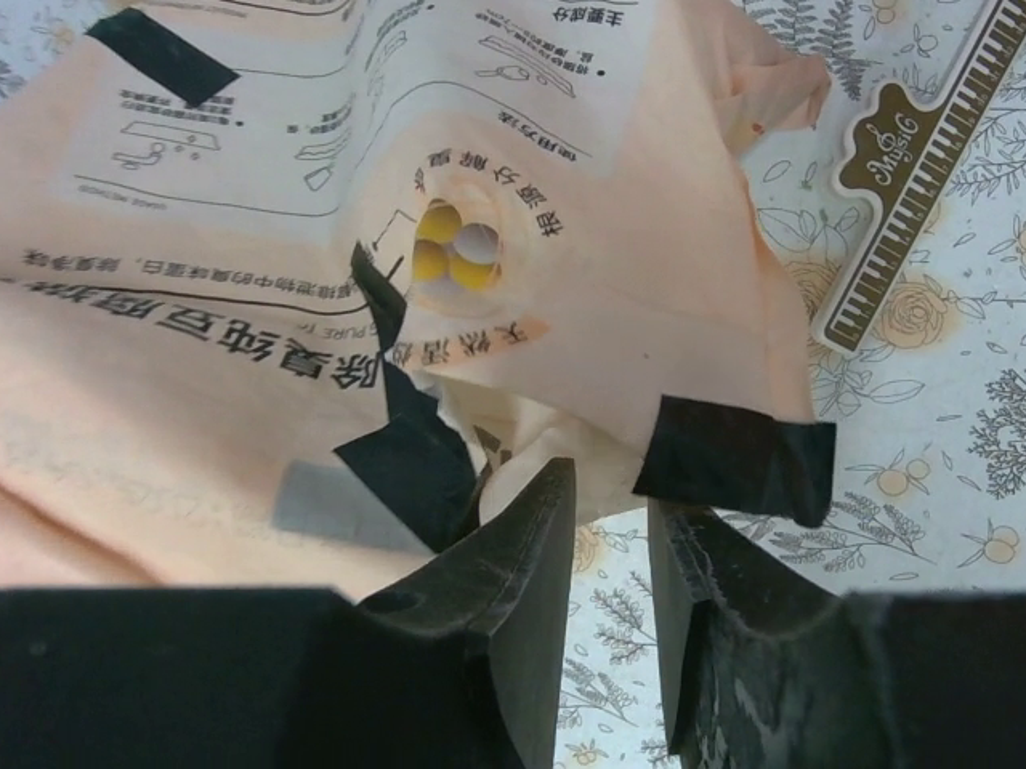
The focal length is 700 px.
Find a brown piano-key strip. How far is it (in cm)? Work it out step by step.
Location: (922, 177)
Opposite edges: (851, 127), (947, 179)
Size in the image = sqrt((947 - 851)**2 + (179 - 127)**2) = 109 px
True size ~ 4.2 cm
Depth = focal length * true size / size in the image = 700 * 4.2 / 109 = 27.0 cm
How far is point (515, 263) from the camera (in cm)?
14.3
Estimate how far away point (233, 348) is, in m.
0.158
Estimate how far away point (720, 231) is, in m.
0.150
